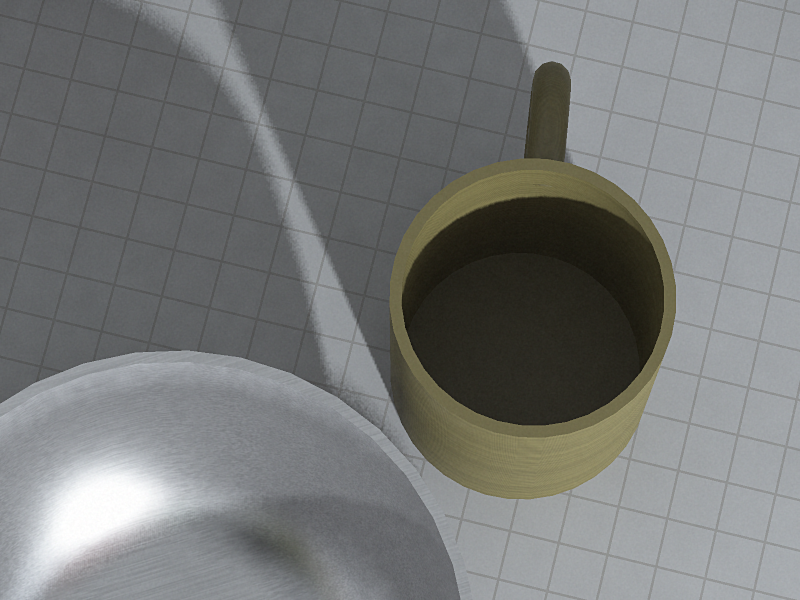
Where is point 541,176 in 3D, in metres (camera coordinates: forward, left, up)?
(0.824, -0.036, 0.031)

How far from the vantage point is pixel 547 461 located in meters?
0.836

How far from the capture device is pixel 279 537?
879mm

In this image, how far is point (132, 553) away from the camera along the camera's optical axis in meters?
0.881

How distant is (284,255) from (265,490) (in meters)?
0.071

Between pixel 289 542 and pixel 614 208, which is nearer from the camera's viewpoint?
pixel 614 208

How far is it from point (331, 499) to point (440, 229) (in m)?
0.081

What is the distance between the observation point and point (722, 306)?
2.961 feet

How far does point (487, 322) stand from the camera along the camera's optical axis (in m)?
0.897

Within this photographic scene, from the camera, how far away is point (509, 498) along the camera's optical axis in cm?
88.9

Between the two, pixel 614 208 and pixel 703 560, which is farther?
pixel 703 560

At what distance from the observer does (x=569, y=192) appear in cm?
83.3

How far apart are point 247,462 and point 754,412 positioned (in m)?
0.141

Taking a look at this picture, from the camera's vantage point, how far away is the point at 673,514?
2.917ft

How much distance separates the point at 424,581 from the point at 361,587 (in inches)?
1.04

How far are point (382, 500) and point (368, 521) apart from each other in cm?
1.1

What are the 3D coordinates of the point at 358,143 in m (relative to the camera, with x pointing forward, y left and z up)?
(0.913, 0.012, 0.044)

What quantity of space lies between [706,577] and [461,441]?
0.310 feet

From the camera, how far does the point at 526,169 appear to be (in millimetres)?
818

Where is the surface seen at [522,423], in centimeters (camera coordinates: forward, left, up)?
(89.1, -3.4, -3.4)
